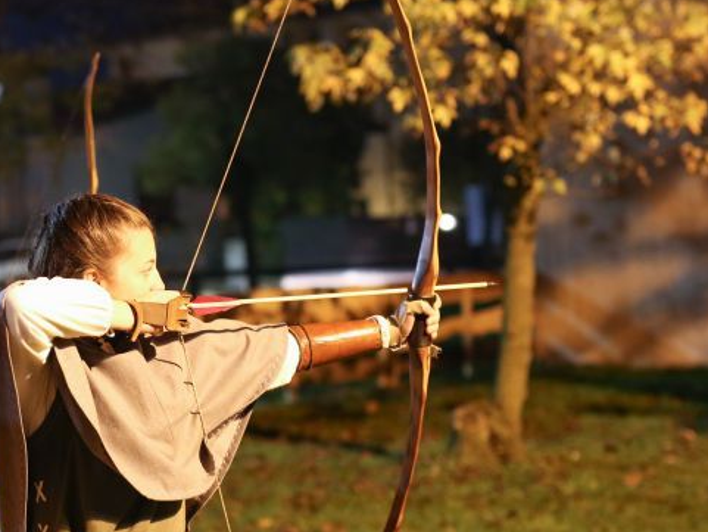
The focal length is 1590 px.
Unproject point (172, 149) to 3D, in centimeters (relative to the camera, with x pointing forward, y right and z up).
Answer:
(2372, -271, 174)

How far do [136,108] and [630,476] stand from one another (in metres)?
17.0

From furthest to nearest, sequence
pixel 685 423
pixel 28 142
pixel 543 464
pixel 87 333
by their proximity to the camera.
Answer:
pixel 28 142 → pixel 685 423 → pixel 543 464 → pixel 87 333

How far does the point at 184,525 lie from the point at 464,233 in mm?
22906

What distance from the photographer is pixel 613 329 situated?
18.1 metres

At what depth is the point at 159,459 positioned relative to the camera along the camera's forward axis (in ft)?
8.95

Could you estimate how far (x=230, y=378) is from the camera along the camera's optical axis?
2891 mm

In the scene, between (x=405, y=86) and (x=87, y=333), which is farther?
(x=405, y=86)

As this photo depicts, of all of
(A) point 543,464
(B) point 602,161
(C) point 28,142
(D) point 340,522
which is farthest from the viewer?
(C) point 28,142

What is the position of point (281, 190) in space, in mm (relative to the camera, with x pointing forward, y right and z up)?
(24524, -1114, 1156)

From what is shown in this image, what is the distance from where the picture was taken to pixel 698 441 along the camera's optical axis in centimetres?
1206

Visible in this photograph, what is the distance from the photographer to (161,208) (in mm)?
26308

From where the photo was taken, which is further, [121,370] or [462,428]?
[462,428]

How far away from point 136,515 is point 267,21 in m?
8.84

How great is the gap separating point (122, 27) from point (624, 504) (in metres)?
15.9

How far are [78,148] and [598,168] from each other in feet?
38.0

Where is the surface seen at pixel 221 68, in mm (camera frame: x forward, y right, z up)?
(23110, -1926, 2863)

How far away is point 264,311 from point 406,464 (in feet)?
43.5

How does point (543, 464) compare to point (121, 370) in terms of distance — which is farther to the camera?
point (543, 464)

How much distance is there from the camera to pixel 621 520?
29.9 ft

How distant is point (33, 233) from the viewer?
2.97 metres

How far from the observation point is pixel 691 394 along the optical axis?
1502 cm

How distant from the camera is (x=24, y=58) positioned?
806 inches
